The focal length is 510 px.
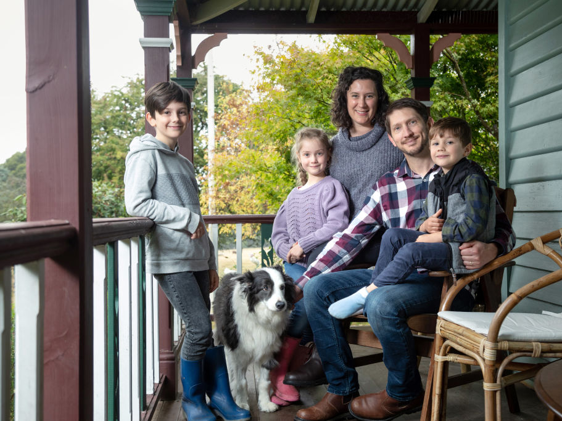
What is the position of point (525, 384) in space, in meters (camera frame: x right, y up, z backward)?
(1.30, -0.93, -2.69)

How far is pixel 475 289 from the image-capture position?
2.18 meters

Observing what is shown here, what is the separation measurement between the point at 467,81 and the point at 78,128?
10.2m

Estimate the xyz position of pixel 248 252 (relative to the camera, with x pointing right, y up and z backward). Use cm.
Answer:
(-95, -122, -1480)

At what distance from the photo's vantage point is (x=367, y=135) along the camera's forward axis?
8.86ft

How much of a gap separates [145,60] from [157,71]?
81 mm

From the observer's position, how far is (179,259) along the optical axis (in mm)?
2061

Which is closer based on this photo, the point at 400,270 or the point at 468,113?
the point at 400,270

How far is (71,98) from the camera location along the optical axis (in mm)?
1055

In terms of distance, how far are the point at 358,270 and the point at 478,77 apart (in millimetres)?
8844

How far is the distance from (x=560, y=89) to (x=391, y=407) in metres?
1.79

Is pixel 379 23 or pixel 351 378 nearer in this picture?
pixel 351 378

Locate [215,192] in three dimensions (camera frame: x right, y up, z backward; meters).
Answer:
(-1.50, 0.41, -11.66)

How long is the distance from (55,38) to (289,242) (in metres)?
2.03

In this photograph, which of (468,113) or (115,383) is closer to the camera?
(115,383)

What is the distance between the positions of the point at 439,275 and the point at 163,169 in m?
1.18

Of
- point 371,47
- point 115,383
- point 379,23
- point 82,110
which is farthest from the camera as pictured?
point 371,47

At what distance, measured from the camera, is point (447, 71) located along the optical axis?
10309 millimetres

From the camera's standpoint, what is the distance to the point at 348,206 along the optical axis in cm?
269

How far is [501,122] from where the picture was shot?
309cm

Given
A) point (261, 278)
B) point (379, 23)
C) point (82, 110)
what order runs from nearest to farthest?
point (82, 110) → point (261, 278) → point (379, 23)

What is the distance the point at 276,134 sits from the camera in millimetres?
9728

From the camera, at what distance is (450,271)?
1982mm
